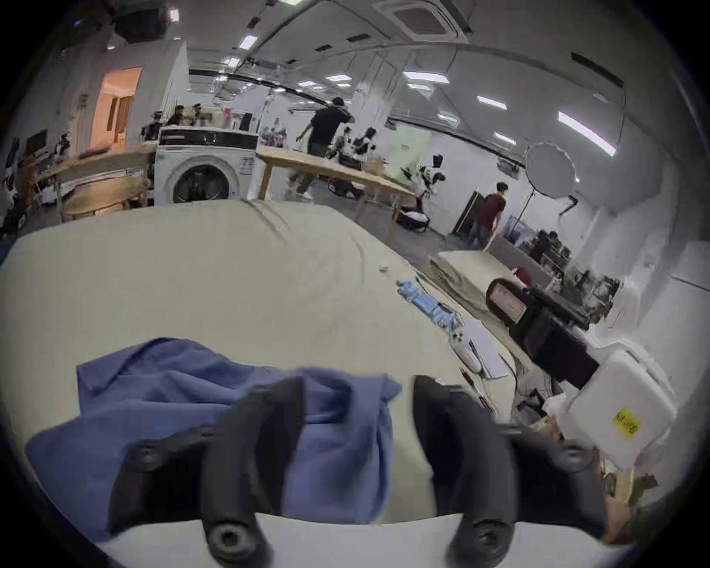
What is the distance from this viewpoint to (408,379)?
372 mm

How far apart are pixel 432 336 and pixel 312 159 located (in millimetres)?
1564

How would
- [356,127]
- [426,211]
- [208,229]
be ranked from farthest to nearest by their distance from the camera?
[356,127], [426,211], [208,229]

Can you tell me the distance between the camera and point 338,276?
1.842 ft

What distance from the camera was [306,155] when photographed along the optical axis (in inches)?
65.07

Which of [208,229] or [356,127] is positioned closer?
[208,229]

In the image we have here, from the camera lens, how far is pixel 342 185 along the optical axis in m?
3.858

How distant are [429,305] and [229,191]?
48.23 inches

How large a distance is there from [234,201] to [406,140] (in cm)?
491.0

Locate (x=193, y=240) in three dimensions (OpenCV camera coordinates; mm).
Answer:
(-427, -116, 445)

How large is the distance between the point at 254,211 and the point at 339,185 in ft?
11.794

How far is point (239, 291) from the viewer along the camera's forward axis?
384 millimetres

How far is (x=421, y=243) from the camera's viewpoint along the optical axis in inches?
132.39

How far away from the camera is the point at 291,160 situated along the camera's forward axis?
1102 millimetres

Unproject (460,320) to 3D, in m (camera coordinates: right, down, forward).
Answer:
(0.300, 0.102, 0.548)

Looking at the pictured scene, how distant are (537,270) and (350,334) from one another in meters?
3.226

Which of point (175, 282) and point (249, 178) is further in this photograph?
point (249, 178)

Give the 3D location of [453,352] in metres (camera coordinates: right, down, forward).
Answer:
(0.254, 0.175, 0.487)

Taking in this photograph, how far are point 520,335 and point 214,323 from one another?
0.417 metres

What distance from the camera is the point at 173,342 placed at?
0.225m

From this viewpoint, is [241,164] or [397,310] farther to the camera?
[241,164]

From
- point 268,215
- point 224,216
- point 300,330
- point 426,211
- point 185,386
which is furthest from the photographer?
point 426,211

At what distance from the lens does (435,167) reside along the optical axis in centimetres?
329.9
